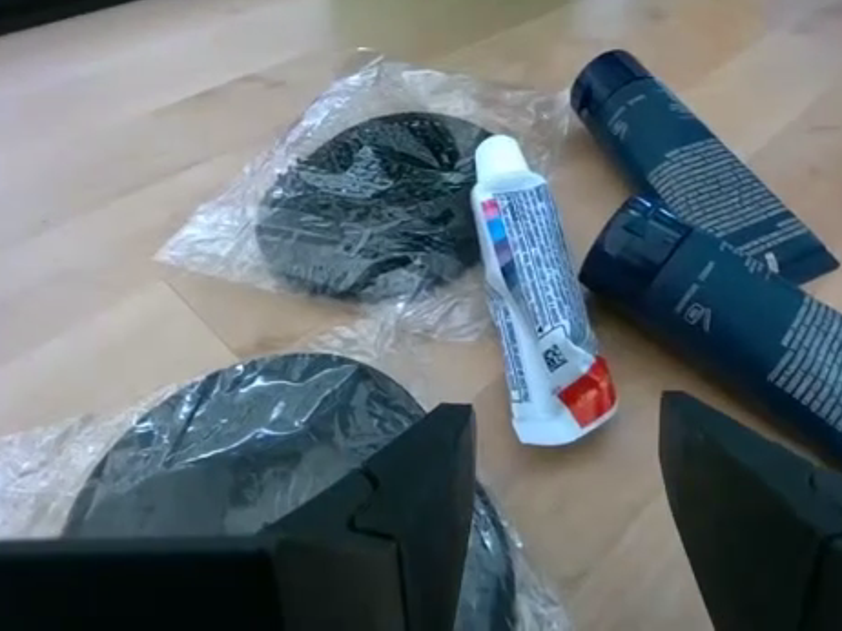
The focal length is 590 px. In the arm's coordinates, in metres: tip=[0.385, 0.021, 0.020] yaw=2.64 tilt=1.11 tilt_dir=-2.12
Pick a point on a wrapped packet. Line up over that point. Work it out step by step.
Wrapped packet: pixel (250, 449)
Going straight down, the gripper lands at: (547, 476)
Error right in the picture ≈ -0.061 m
Error up in the picture ≈ -0.001 m
Picture right, in the arm's axes = (cos(yaw), sin(yaw)) = (cos(2.64), sin(2.64)) = (-0.877, 0.481)
Picture up, in the arm's axes = (-sin(yaw), cos(yaw)) = (-0.481, -0.877)
Move = error right * picture right + error up * picture up = -0.061 * (-0.877, 0.481) + (-0.001) * (-0.481, -0.877) = (0.054, -0.028) m
New position = tip + move = (0.385, 0.021) + (0.054, -0.028) = (0.439, -0.007) m
Distance to move = sqrt(0.054^2 + (-0.028)^2) = 0.061 m
Lined up to begin with (within 0.02 m)? 0.061 >= 0.02, so no
